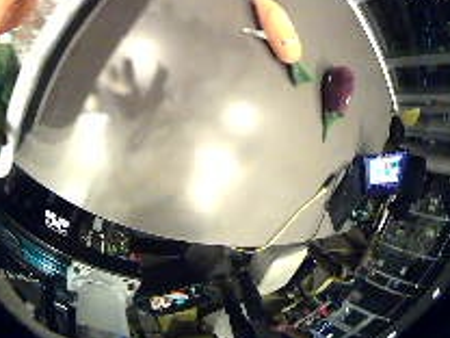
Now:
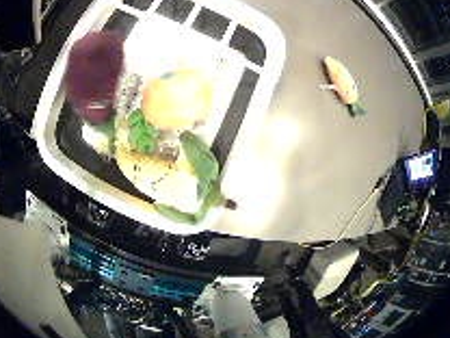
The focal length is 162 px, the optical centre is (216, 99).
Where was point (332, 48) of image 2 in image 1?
out of view
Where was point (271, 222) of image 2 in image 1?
[154, 207]
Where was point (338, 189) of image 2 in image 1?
[266, 179]
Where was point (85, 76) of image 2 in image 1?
moved
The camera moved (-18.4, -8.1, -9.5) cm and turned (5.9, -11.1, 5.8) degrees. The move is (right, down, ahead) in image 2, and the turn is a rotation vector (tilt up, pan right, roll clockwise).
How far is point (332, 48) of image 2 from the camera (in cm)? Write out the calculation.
Same point in image 1: out of view, so can't triangulate
Depth by eye ≈ 43.9 cm
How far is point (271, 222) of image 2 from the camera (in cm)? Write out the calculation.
Same point in image 1: (154, 207)
Lens distortion: too large to triangulate
Depth by eye ≈ 33.8 cm
